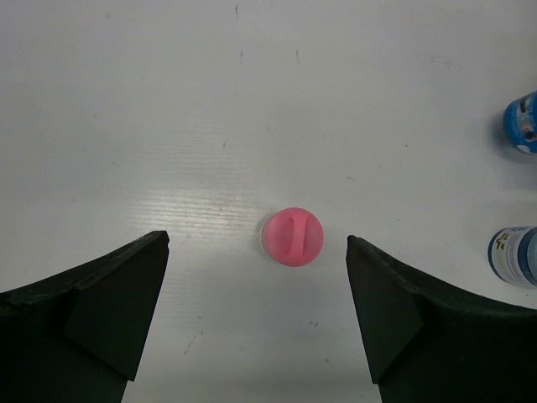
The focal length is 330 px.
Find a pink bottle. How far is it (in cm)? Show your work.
Position in the image: (292, 237)
Opposite edges: (262, 237), (323, 237)
Apparent size = 323 − 262 = 61 px
Real size ≈ 4.3 cm
Depth = focal length × real size / apparent size = 330 × 4.3 / 61 = 23.3 cm
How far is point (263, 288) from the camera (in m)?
0.342
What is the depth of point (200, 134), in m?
0.353
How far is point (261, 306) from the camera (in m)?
0.340
